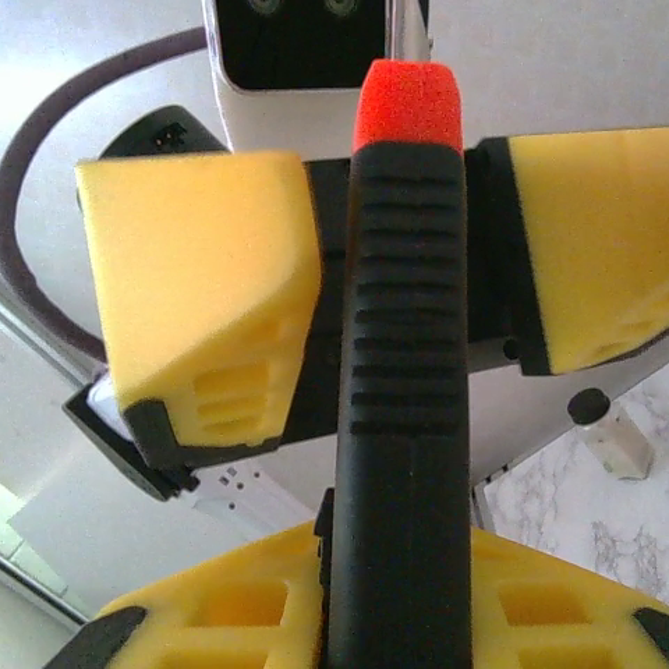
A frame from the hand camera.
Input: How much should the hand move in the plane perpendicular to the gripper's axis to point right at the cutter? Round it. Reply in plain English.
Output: 0 centimetres to the right and 4 centimetres up, then it's aligned.
